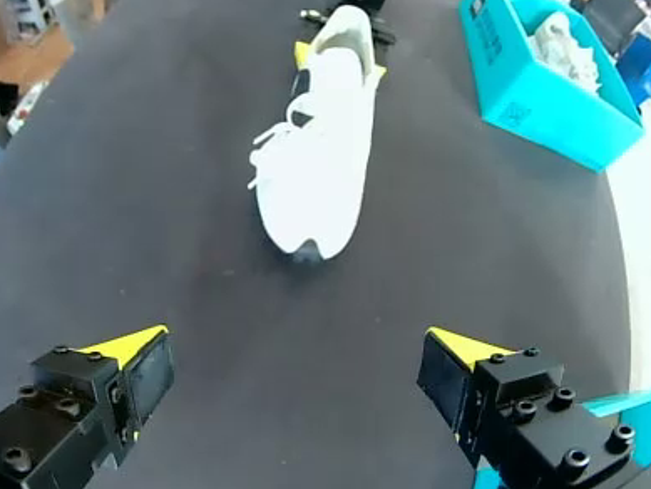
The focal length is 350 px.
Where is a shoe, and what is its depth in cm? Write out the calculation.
Pixel: (310, 161)
Opposite edges: (277, 125), (370, 141)
Apparent span = sqrt((370 - 277)^2 + (141 - 125)^2) = 94 px
Actual span: about 9.0 cm
Depth = focal length * actual span / apparent span = 350 * 9.0 / 94 = 33.5 cm
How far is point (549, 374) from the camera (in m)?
0.06
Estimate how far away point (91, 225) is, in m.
0.33
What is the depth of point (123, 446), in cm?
6.7
